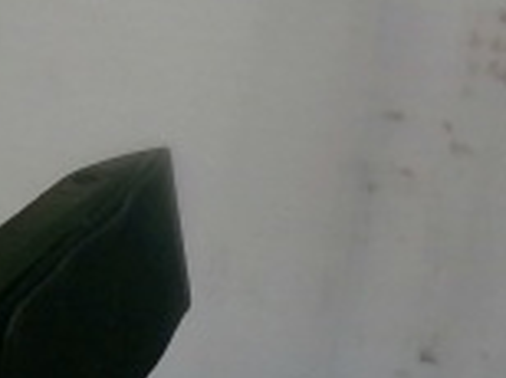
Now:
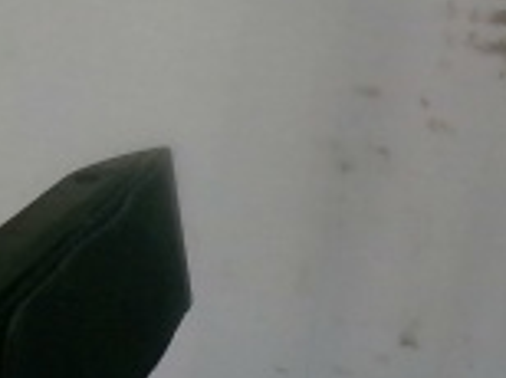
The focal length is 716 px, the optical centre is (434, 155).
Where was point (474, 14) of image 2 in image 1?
[496, 44]
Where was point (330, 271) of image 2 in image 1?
[353, 288]
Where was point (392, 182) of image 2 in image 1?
[415, 202]
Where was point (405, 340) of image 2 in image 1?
[424, 356]
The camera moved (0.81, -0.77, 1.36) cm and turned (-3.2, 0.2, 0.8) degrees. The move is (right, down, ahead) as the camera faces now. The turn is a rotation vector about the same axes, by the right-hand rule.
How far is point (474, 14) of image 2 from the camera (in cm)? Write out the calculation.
Same point in image 1: (496, 44)
Lens distortion: small
Corrected for the turn = (496, 44) rotated by (3.2, -0.2, -0.8) degrees = (492, 2)
Disparity in x = 492 - 474 = 18 px
Pixels from centre = 492 - 434 = 58 px
Depth = (focal length · move right - pixels from centre · move ahead) / disparity = (716 · 0.81 - 58 · 1.36) / 18 = (579.96 - 78.88) / 18 = 501.08 / 18 = 27.8 cm
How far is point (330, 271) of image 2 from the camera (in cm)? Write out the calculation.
Same point in image 1: (353, 288)
Lens distortion: small
Corrected for the turn = (353, 288) rotated by (3.2, -0.2, -0.8) degrees = (353, 248)
Disparity in x = 353 - 330 = 23 px
Pixels from centre = 353 - 434 = -81 px
Depth = (focal length · move right - pixels from centre · move ahead) / disparity = (716 · 0.81 - (-81) · 1.36) / 23 = (579.96 - (-110.16)) / 23 = 690.12 / 23 = 30.0 cm
